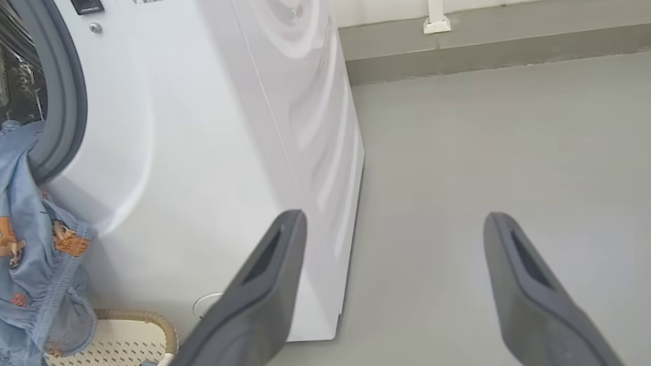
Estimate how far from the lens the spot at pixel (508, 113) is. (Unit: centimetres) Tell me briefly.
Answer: The depth at the spot at pixel (508, 113) is 93.5cm.
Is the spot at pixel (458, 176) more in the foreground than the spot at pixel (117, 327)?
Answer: Nope.
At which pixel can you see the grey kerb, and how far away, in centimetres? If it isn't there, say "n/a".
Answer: (621, 18), 101.8cm
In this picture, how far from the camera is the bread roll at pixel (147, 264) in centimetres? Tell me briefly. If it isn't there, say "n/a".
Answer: n/a
